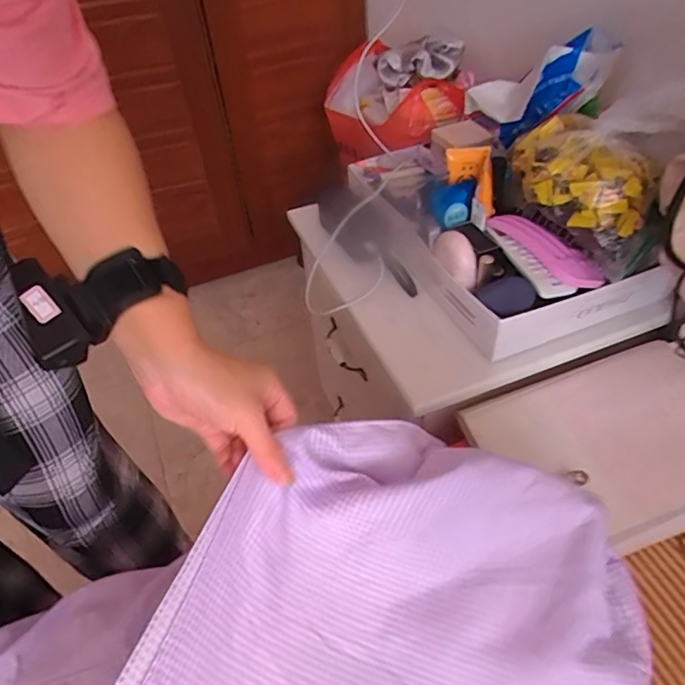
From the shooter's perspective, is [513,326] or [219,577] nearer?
[219,577]

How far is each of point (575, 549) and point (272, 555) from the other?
21.4 centimetres

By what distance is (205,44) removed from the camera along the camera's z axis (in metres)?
1.16

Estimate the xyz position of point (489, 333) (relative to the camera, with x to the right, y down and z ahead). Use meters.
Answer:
(0.163, -0.011, 0.580)

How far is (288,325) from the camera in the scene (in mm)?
1504

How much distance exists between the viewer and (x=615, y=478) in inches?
21.82

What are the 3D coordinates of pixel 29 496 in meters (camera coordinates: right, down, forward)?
(-0.305, 0.150, 0.511)

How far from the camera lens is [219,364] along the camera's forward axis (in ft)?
1.14

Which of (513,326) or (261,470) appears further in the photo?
(513,326)

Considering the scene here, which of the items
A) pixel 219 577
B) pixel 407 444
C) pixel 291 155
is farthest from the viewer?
pixel 291 155

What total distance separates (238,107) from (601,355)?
3.323 ft

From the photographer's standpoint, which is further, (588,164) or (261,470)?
(588,164)

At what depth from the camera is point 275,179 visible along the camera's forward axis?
1.39m

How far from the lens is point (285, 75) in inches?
49.39

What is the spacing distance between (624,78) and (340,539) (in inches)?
24.32

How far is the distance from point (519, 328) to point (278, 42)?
101.8cm

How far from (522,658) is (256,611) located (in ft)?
0.59

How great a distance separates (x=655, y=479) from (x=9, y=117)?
2.067ft

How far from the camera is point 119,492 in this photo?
603 mm

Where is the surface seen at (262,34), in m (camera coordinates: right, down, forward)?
(-0.185, -0.712, 1.214)

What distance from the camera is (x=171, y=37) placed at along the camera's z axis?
1103 mm

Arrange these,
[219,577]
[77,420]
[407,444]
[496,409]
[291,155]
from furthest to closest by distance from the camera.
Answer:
1. [291,155]
2. [496,409]
3. [77,420]
4. [407,444]
5. [219,577]

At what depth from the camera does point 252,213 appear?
141.8 centimetres
